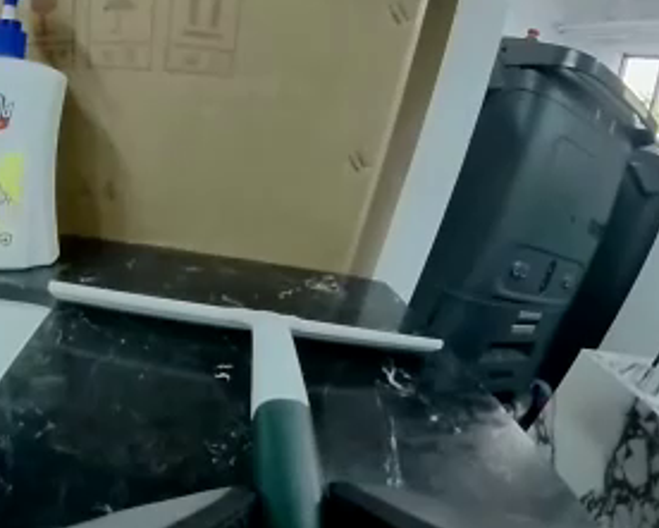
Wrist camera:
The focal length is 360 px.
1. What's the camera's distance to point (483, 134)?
Approx. 0.778 m.
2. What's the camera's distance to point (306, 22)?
Approx. 0.246 m.
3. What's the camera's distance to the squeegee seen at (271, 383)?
Approx. 0.121 m.
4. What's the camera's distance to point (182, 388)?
Approx. 0.158 m.
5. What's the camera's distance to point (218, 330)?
Approx. 0.209 m.
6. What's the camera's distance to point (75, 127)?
Approx. 0.243 m.
